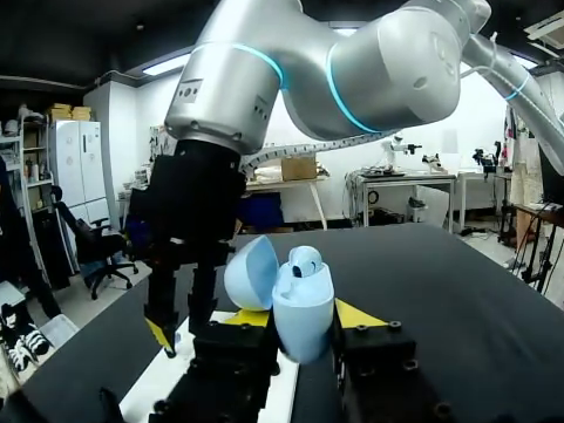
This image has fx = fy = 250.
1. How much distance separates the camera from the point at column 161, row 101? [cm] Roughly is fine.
324
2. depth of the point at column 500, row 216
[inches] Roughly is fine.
98
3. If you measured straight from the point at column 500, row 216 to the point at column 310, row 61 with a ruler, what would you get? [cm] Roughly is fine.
381
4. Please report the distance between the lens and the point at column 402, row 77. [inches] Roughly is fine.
5
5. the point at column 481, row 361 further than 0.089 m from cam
yes
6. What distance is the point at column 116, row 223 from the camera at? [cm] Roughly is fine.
297
